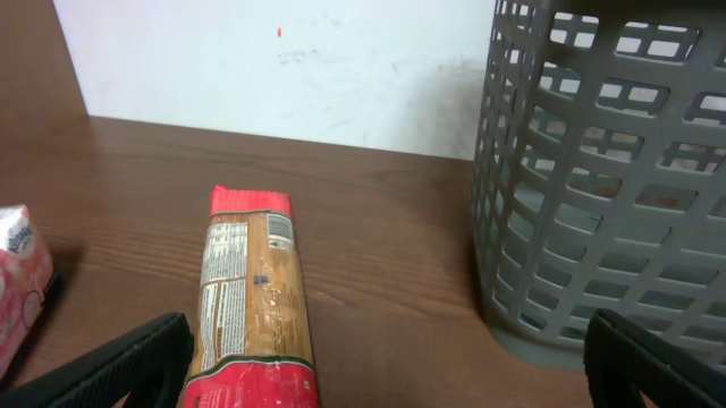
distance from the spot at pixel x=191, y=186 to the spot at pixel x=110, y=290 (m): 0.188
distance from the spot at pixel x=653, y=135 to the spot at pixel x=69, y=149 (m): 0.673
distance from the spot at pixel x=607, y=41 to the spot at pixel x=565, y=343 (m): 0.204
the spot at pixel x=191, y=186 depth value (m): 0.473
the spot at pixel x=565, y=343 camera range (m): 0.262
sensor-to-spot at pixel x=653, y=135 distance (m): 0.162
